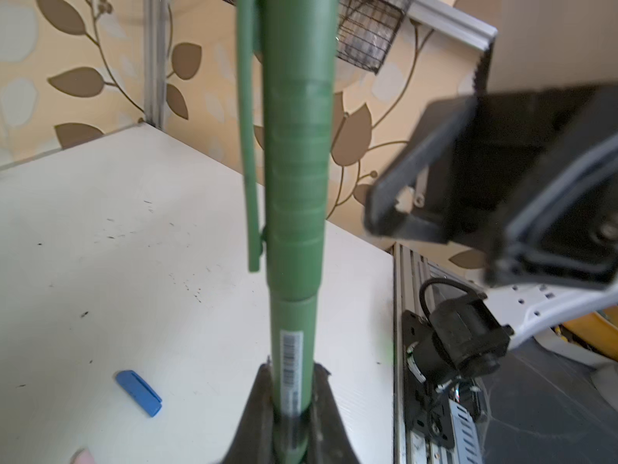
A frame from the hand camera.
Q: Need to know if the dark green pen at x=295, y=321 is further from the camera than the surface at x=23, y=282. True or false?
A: False
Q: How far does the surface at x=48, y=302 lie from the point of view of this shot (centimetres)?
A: Roughly 29.2 cm
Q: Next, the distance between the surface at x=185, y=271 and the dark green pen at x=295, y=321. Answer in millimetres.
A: Roughly 389 mm
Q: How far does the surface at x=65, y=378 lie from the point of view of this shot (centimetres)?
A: Roughly 25.3 cm
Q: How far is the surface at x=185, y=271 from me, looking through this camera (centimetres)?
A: Roughly 39.4 cm
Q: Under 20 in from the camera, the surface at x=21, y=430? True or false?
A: True
